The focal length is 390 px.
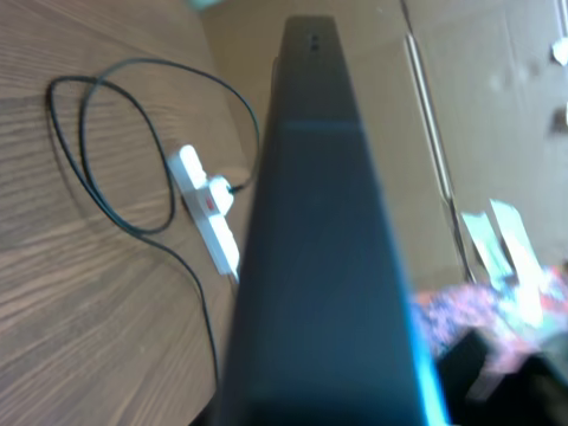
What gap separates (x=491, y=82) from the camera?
0.843 meters

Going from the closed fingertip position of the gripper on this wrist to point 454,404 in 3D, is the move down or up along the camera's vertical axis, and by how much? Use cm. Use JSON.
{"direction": "down", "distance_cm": 6.2}

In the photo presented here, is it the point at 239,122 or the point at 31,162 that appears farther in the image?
the point at 239,122

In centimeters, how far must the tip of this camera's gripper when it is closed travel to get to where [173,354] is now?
38.0

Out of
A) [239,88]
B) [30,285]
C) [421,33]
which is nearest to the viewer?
[30,285]

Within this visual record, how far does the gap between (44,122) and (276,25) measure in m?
0.676

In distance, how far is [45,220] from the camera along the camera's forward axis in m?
0.309

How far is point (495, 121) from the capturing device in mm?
862

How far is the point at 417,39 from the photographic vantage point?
0.842 meters

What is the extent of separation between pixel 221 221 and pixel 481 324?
760 mm

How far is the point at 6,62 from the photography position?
1.032 feet

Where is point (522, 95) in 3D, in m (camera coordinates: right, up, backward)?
(0.522, 0.258, -0.841)

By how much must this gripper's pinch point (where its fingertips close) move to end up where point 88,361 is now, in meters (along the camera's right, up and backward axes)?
(-0.160, -0.089, -0.218)

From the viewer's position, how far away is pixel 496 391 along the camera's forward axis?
198mm

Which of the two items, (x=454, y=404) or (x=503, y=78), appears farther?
(x=503, y=78)

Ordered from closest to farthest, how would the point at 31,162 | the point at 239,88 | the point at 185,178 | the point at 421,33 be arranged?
the point at 31,162, the point at 185,178, the point at 421,33, the point at 239,88

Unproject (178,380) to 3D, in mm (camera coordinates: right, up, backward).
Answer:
(-119, -188, -428)

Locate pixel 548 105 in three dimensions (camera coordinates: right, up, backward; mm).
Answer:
(578, 234, -840)

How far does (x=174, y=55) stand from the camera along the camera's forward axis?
0.682 metres

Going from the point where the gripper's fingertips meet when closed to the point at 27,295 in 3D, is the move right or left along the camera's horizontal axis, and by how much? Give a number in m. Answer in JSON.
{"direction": "left", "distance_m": 0.186}

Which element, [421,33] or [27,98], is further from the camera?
[421,33]

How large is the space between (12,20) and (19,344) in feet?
0.908

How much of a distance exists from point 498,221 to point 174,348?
0.805 metres

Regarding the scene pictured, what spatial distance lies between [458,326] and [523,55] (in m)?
0.656

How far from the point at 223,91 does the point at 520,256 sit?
819 millimetres

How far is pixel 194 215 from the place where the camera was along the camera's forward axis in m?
0.570

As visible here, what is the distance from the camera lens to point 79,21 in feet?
1.410
